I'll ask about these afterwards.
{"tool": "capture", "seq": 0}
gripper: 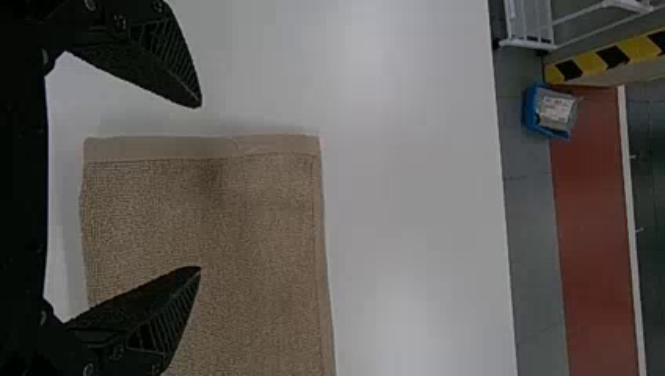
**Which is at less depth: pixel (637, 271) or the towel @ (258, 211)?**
the towel @ (258, 211)

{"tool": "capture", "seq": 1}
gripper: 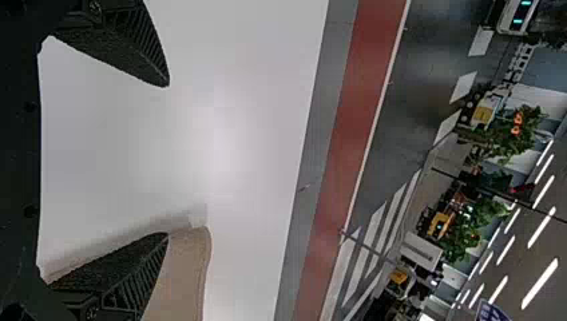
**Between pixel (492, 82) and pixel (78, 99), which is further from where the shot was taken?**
pixel (492, 82)

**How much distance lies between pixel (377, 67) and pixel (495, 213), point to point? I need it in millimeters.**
9621 mm

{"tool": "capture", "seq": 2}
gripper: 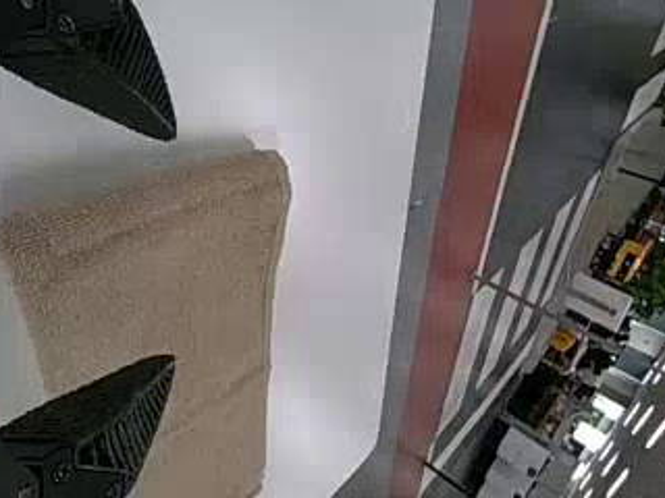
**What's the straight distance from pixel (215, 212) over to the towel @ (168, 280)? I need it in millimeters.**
52 mm

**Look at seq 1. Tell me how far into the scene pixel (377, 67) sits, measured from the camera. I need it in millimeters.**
2601 mm

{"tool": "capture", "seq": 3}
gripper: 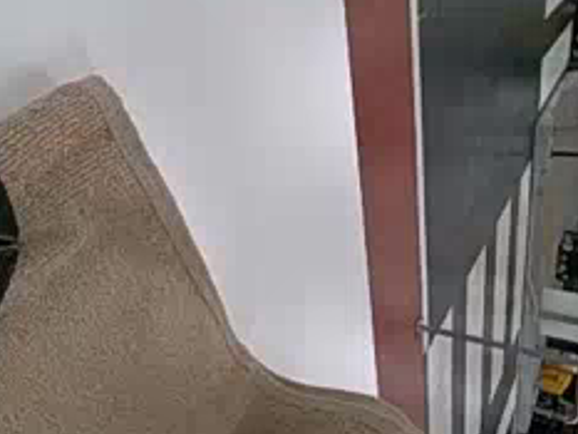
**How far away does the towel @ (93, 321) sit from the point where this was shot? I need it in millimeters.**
205 mm

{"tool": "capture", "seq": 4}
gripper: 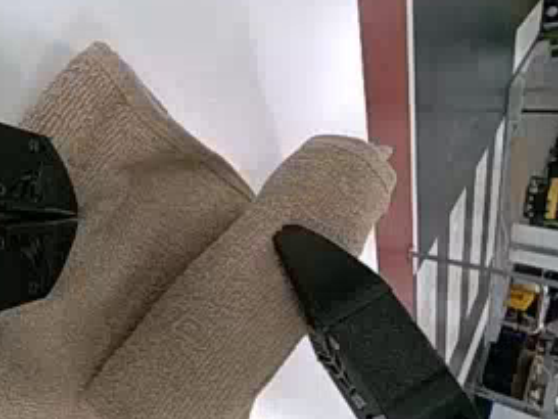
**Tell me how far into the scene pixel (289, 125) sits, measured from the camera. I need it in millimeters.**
365 mm

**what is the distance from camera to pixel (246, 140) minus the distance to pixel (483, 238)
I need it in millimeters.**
-5680 mm

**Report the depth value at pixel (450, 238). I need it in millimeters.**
4614 mm

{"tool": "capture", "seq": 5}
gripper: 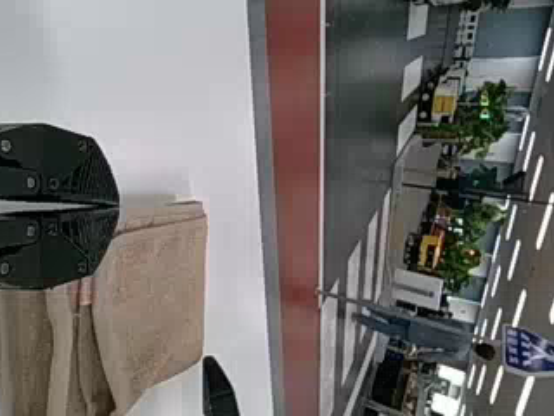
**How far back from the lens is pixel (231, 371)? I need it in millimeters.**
584 mm

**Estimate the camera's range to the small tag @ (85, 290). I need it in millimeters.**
273 mm

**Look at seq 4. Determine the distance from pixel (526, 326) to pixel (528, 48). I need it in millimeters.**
4732 mm

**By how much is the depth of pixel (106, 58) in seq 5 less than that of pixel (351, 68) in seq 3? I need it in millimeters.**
2056 mm

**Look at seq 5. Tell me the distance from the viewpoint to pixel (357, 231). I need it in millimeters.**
4870 mm

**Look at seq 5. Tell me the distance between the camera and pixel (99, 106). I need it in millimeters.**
299 mm

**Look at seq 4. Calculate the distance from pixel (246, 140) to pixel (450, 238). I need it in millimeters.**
4632 mm

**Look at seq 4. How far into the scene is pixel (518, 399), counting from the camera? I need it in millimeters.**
8055 mm

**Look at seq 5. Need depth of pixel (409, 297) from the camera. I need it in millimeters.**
7510 mm

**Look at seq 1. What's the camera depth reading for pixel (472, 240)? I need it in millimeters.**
9230 mm

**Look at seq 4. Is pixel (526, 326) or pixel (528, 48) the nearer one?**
pixel (528, 48)

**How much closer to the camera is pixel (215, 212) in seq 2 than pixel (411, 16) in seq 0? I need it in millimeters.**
49 mm

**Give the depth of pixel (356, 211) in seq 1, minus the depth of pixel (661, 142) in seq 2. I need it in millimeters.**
-3924 mm

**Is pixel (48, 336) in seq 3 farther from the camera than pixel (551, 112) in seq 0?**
no

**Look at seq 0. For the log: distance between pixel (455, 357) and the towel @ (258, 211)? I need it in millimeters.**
270 mm

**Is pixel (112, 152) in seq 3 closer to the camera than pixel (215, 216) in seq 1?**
yes

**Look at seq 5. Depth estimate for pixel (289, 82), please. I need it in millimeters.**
2480 mm

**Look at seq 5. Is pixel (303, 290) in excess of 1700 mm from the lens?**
yes

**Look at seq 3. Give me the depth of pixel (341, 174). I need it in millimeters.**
449 mm

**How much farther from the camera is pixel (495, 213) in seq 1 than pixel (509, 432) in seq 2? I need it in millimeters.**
1630 mm

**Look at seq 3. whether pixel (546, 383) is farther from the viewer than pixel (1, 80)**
yes

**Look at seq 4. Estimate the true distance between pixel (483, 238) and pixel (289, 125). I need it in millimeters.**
6217 mm

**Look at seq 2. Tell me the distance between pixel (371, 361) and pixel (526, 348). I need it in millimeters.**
7328 mm

